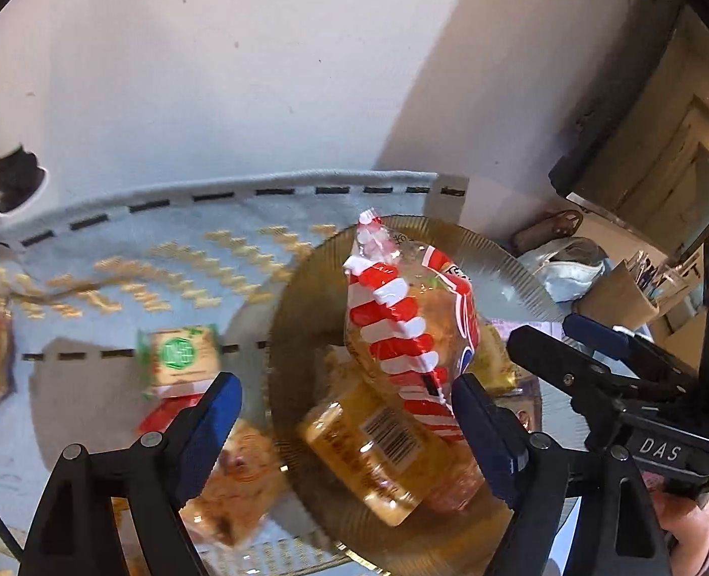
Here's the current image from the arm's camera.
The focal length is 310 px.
[request] How far apart are the light blue cloth at (96, 238) and the small green-labelled packet at (181, 354) in real space, point to point? Report lengths in inches. Answer in JSON.
[reply] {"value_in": 3.6}
[request] depth of the small green-labelled packet at (181, 354)
Report lengths in inches. Answer in JSON.
[reply] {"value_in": 6.7}
[request] Range to the spot at pixel (571, 420)? Report lengths in inches. Answer in JSON.
[reply] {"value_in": 7.9}
[request] Calculate the distance from the spot at pixel (536, 280) to the spot at pixel (393, 87). Report lengths in inches. Answer in JSON.
[reply] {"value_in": 8.4}
[request] Of the spot at pixel (536, 280) and the spot at pixel (101, 334), which sits deeper in the scene? Answer in JSON.
[reply] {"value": "spot at pixel (536, 280)"}
[request] Estimate the distance that separates the spot at pixel (539, 237) and the spot at pixel (571, 420). Report lengths in inches. Answer in JSON.
[reply] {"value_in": 10.2}
[request] Say the depth of the light blue cloth at (96, 238). Report lengths in inches. Answer in JSON.
[reply] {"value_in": 5.3}
[request] Distance of the spot at pixel (101, 334) relative to the spot at pixel (456, 61)? Report lengths in inches. Answer in JSON.
[reply] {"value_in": 13.2}
